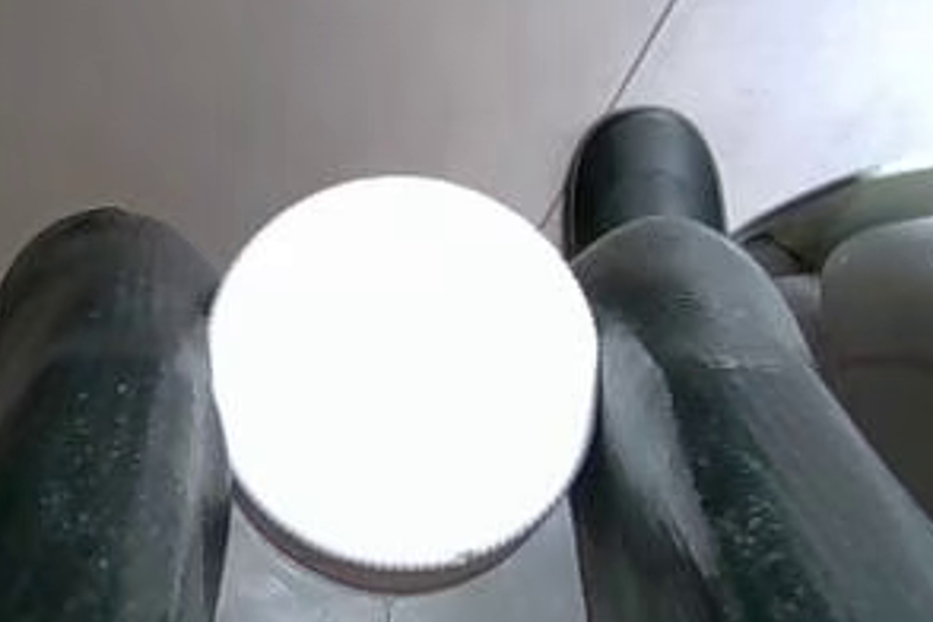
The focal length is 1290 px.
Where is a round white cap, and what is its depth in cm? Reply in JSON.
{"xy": [401, 334], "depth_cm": 8.5}
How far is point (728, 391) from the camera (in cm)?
7.2
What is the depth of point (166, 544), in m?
0.064
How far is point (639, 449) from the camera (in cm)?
7.6
